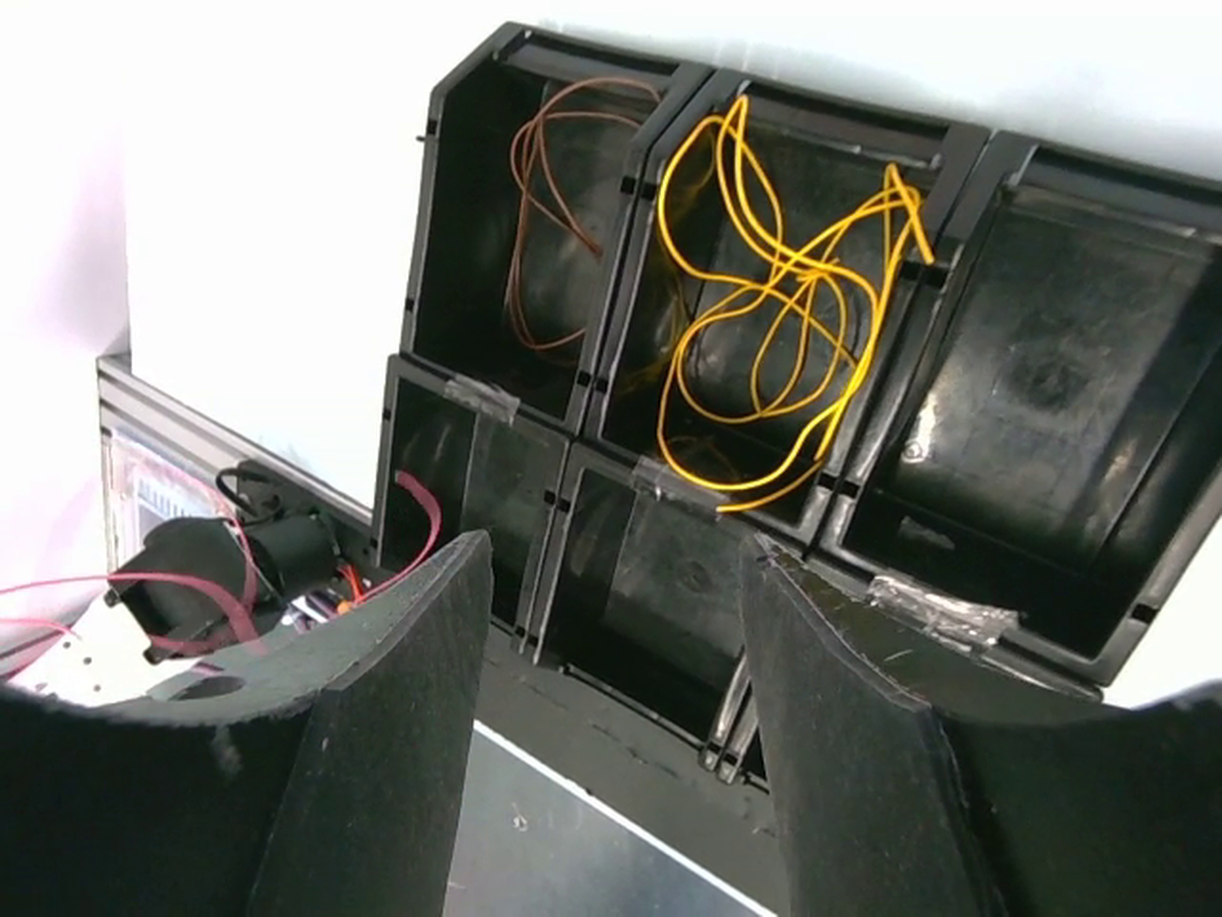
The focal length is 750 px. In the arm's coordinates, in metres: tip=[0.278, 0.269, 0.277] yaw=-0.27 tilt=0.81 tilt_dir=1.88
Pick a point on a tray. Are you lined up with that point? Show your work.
Tray: pixel (1070, 440)
Going straight down, the gripper lands at: (836, 415)
Offset right in the image: about 0.084 m
Offset up in the image: about -0.018 m
Image right, in the arm's axes = (cos(yaw), sin(yaw)) = (cos(-0.27), sin(-0.27)) = (0.964, -0.267)
Image up, in the arm's axes = (-sin(yaw), cos(yaw)) = (0.267, 0.964)
Move = offset right * image right + offset up * image up = 0.084 * (0.964, -0.267) + (-0.018) * (0.267, 0.964) = (0.076, -0.040) m
New position = tip + move = (0.278, 0.269) + (0.076, -0.040) = (0.354, 0.229) m
Distance to move = sqrt(0.076^2 + (-0.040)^2) = 0.086 m
Lined up (within 0.02 m)? 0.086 >= 0.02, so no
